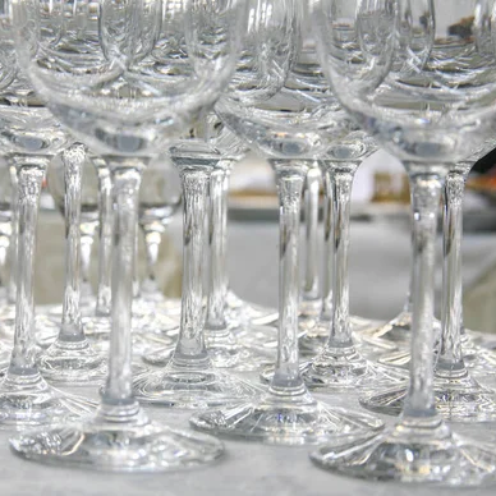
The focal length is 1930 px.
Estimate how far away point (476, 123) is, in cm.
61.7
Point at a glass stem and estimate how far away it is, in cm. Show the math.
Location: (122, 283)
Edges: (116, 413), (127, 160)
Apparent span = sqrt((127 - 116)**2 + (413 - 160)**2) = 253 px
Actual span ~ 8.2 cm
Distance from the camera = focal length * actual span / apparent span = 1930 * 8.2 / 253 = 62.6 cm
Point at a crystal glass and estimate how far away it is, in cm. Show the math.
Location: (455, 336)
Edges: (460, 162), (460, 418)
Apparent span = 418 - 162 = 256 px
Actual span ~ 10.0 cm
Distance from the camera = focal length * actual span / apparent span = 1930 * 10.0 / 256 = 75.4 cm
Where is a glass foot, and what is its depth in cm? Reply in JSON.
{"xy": [422, 458], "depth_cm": 61.1}
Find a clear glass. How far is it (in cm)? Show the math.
Location: (288, 382)
Edges: (283, 444), (293, 162)
Apparent span = sqrt((293 - 283)**2 + (444 - 162)**2) = 282 px
Actual span ~ 9.9 cm
Distance from the camera = focal length * actual span / apparent span = 1930 * 9.9 / 282 = 67.8 cm
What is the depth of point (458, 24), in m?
0.638
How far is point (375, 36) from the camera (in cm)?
61.8
